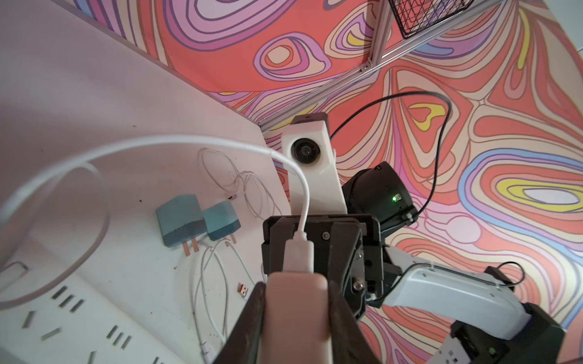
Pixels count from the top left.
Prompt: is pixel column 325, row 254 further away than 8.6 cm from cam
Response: Yes

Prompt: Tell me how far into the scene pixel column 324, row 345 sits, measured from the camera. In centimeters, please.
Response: About 7.5 cm from the camera.

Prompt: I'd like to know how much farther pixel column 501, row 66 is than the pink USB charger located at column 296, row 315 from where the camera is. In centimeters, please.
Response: Roughly 53.7 cm.

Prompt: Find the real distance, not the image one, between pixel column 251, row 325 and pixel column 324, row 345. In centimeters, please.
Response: My estimate is 2.8 cm.

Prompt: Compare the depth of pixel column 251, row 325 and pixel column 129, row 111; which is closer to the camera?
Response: The nearer one is pixel column 251, row 325.

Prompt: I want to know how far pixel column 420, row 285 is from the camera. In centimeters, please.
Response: Roughly 27.7 cm.

